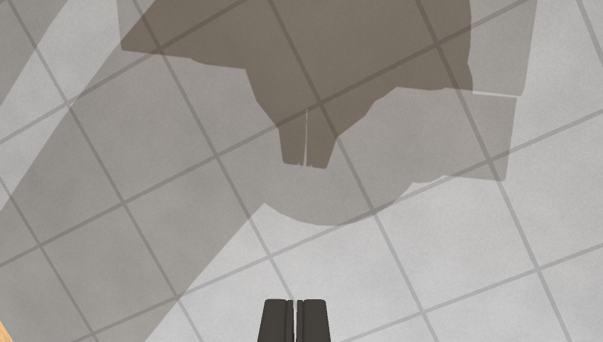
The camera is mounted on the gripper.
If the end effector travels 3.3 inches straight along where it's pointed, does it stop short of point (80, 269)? no
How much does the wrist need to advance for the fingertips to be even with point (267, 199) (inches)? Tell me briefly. Measured along the approach axis, the fingertips are short of point (267, 199) by 2.2 inches.
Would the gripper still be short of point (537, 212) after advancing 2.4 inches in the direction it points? no
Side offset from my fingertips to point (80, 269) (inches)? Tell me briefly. To be in line with point (80, 269), the fingertips should slide 3.5 inches left.
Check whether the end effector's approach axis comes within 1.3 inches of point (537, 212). no
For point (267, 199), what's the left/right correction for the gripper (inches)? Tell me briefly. The lateral move that lines the hand up with point (267, 199) is 0.5 inches left.
